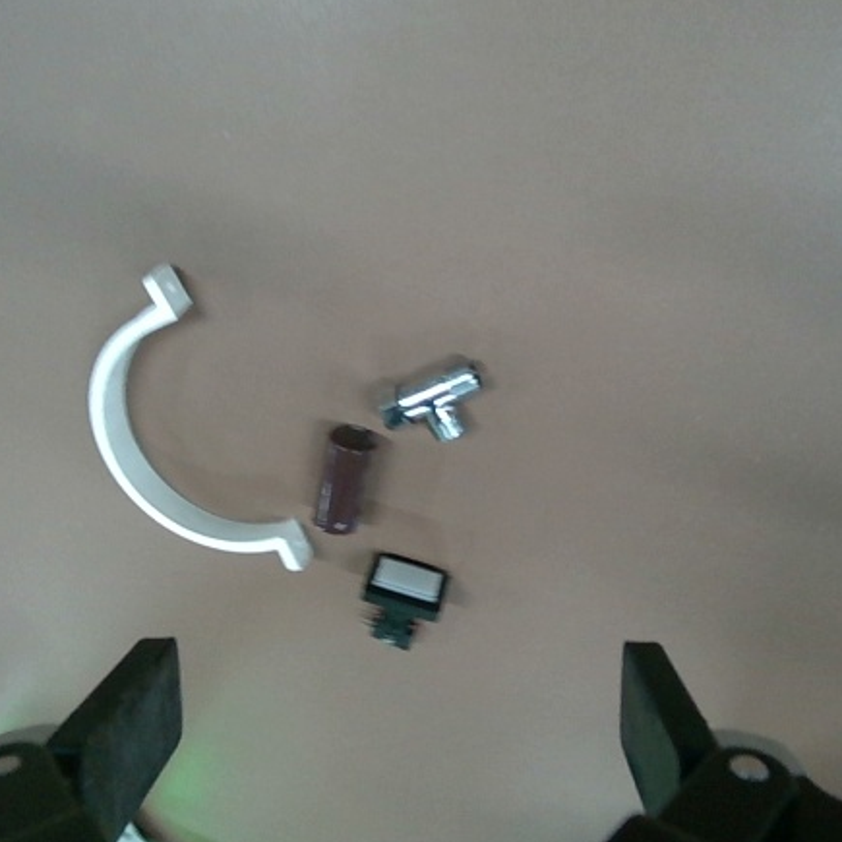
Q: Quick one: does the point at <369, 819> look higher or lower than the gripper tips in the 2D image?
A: The point at <369, 819> is lower in the 2D image.
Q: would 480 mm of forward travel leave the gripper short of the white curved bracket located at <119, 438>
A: no
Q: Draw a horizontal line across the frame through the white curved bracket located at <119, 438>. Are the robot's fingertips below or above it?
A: In the frame, the robot's fingertips are below the white curved bracket located at <119, 438>.
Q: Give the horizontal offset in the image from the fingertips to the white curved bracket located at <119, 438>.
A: For the fingers to line up with the white curved bracket located at <119, 438>, the hand should shift 195 mm to the left.
